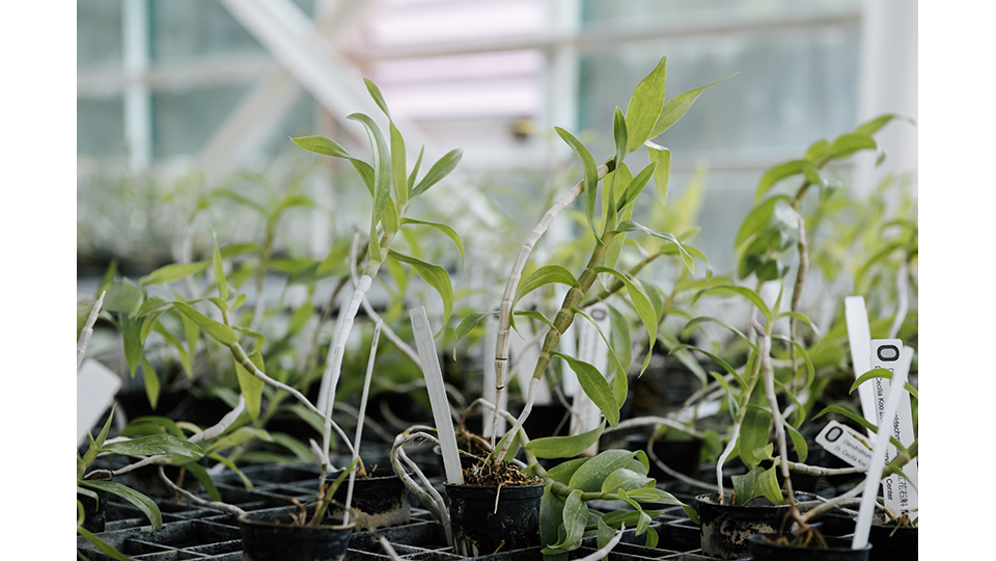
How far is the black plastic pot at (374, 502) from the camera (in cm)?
65.2
